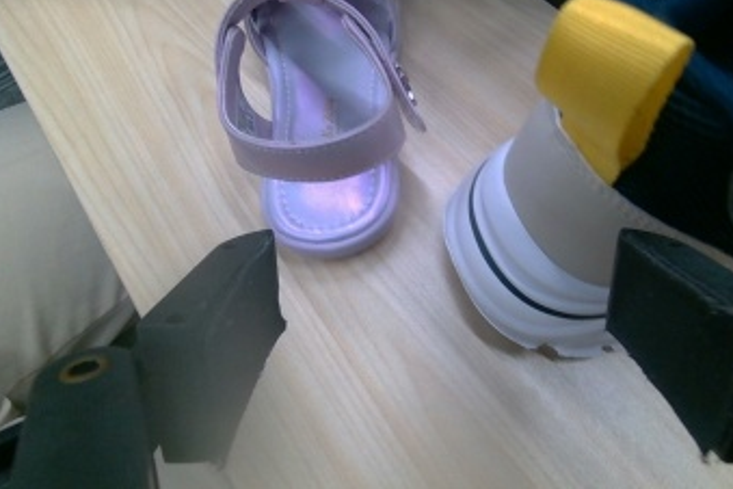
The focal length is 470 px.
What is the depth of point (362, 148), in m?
0.140
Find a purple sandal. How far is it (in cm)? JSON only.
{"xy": [316, 109], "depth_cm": 19.9}
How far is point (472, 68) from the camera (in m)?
0.220
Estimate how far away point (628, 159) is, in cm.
9.8
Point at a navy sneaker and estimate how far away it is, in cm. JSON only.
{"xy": [636, 174], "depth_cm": 10.1}
